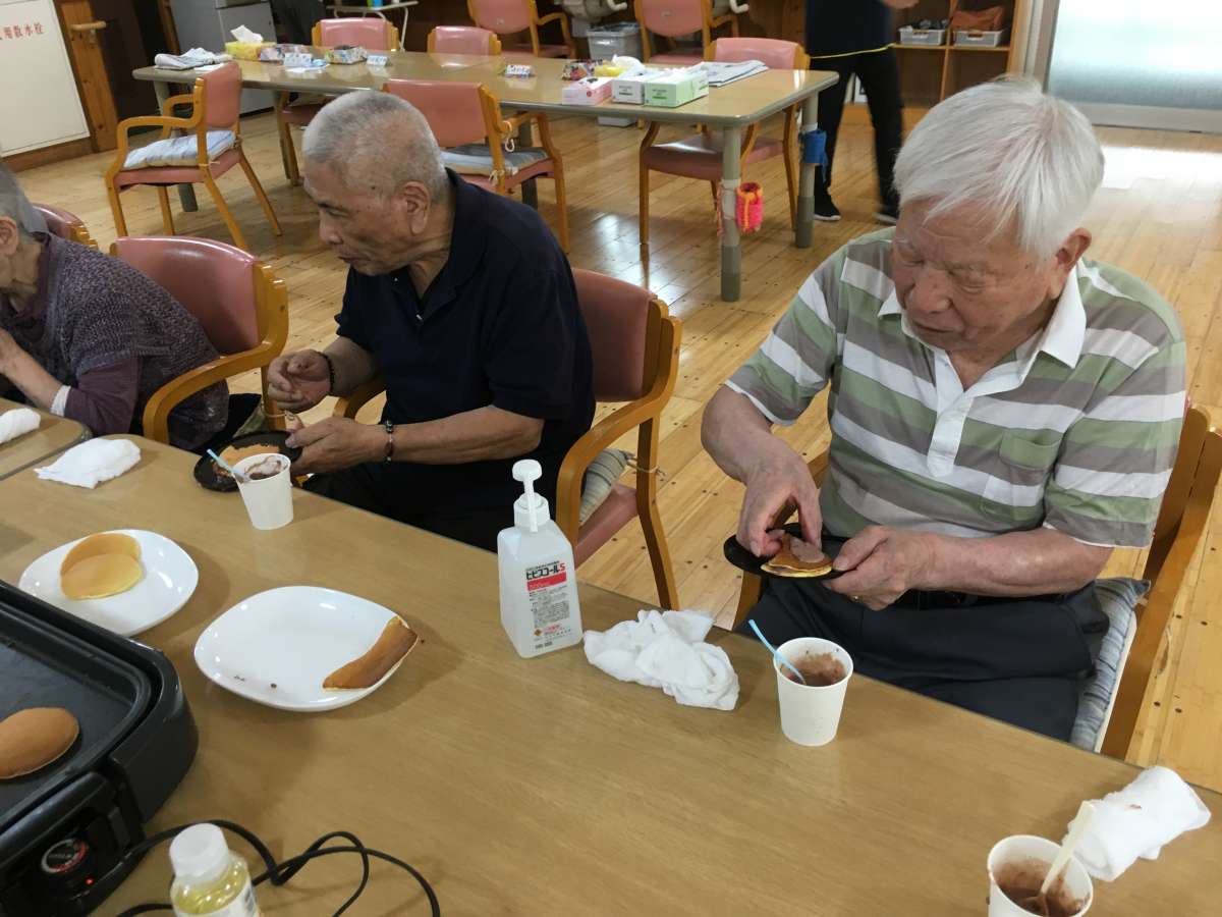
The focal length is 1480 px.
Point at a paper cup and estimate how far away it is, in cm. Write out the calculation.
Location: (808, 698)
Edges: (809, 744), (812, 637)
Size in pixels = √((812 - 809)² + (744 - 637)²) = 107 px
Physical size ≈ 9.2 cm
Depth = focal length · physical size / size in pixels = 1480 · 9.2 / 107 = 127.3 cm
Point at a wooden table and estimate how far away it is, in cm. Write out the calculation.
Location: (548, 96)
Edges: (136, 71), (812, 164)
Size in pixels = √((812 - 136)² + (164 - 71)²) = 682 px
Physical size ≈ 184.2 cm
Depth = focal length · physical size / size in pixels = 1480 · 184.2 / 682 = 399.7 cm
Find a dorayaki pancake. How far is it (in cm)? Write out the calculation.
Location: (375, 658)
Edges: (325, 687), (411, 630)
Size in pixels = √((411 - 325)² + (687 - 630)²) = 103 px
Physical size ≈ 9.6 cm
Depth = focal length · physical size / size in pixels = 1480 · 9.6 / 103 = 137.9 cm
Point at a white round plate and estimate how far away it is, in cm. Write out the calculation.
Location: (291, 647)
Edges: (196, 659), (384, 628)
Size in pixels = √((384 - 196)² + (659 - 628)²) = 191 px
Physical size ≈ 18.3 cm
Depth = focal length · physical size / size in pixels = 1480 · 18.3 / 191 = 141.8 cm
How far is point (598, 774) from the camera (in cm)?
126.8
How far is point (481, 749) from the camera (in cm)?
129.8
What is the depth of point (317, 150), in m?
1.81
